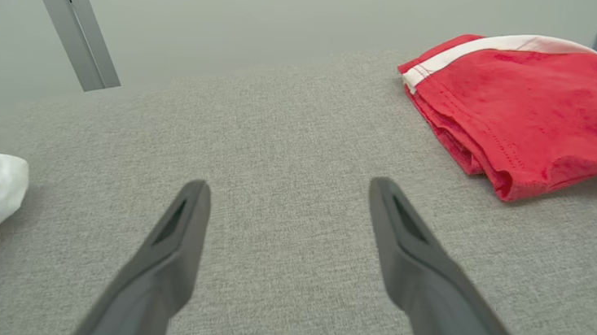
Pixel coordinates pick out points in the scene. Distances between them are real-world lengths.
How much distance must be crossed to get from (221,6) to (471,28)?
1.482 feet

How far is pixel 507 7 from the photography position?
28.97 inches

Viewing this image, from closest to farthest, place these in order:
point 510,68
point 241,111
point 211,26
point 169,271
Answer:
point 169,271, point 510,68, point 241,111, point 211,26

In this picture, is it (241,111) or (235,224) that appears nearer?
(235,224)

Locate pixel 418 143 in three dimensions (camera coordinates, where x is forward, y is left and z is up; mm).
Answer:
(293, -85, 17)

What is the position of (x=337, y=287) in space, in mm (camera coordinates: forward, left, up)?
(207, -19, -61)

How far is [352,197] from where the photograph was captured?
253 mm

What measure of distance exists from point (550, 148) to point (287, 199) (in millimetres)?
159

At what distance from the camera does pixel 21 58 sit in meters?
0.68

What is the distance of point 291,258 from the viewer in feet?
0.73

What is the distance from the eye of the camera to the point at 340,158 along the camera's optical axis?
285 mm

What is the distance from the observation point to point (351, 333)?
7.44 inches

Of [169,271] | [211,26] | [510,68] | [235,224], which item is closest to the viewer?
[169,271]

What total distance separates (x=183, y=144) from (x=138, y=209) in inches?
2.89

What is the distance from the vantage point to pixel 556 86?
0.27 m

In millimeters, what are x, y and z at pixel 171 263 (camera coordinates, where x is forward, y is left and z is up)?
(83, 27, -20)

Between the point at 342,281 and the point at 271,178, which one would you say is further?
the point at 271,178

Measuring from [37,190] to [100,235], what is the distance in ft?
0.27

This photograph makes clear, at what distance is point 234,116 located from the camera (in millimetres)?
343

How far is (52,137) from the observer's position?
1.133 ft

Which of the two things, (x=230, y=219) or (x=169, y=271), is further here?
(x=230, y=219)

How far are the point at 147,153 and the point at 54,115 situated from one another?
6.14 inches

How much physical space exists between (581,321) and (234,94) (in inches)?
12.04
